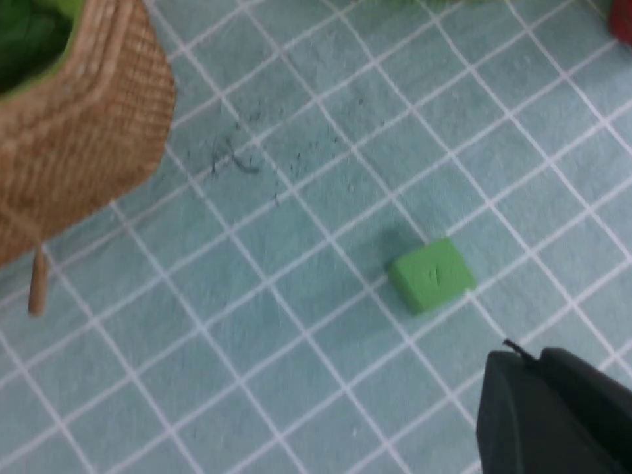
how far between the spot at (590, 150) and the small green block located at (432, 274) -> Looks like 15.3 centimeters.
Camera-to-spot at (590, 150) range? -> Roughly 40.2 centimeters from the viewpoint.
The small green block located at (432, 274) further away than the spot at (390, 130)? True or false? -> false
